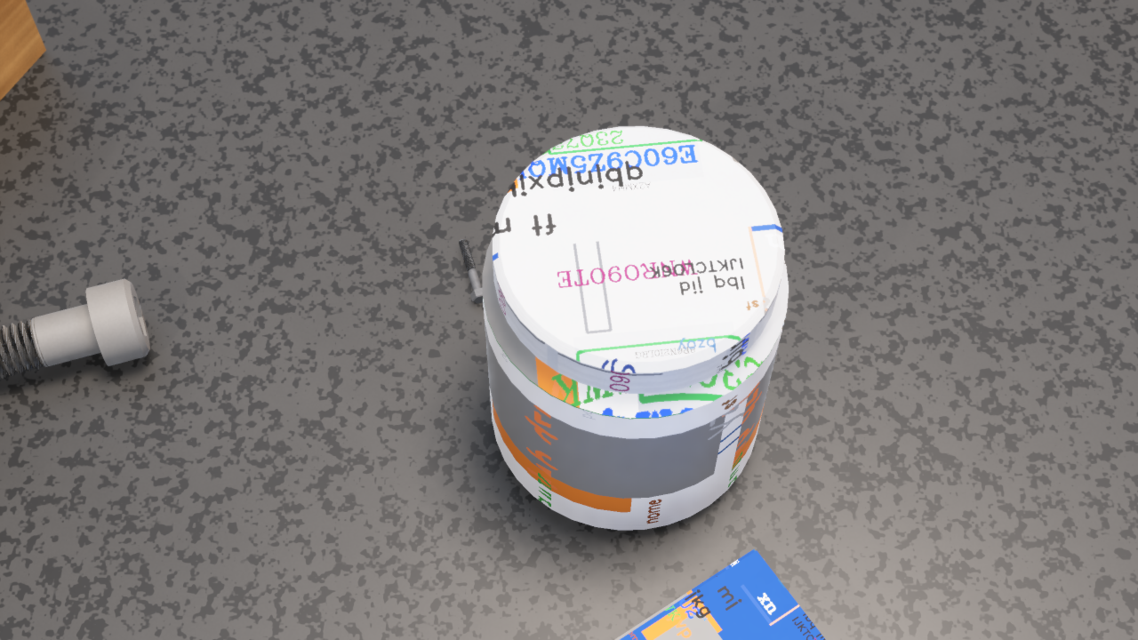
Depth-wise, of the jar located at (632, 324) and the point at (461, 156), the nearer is the jar located at (632, 324).
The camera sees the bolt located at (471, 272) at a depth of 21 inches.
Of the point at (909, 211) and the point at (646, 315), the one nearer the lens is the point at (646, 315).
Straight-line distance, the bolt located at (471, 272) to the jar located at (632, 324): 5 inches.
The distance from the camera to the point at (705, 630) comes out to 17 inches.
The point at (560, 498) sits 19 inches from the camera.
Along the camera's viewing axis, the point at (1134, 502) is 19 inches out.
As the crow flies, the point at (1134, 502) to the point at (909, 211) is 5 inches.
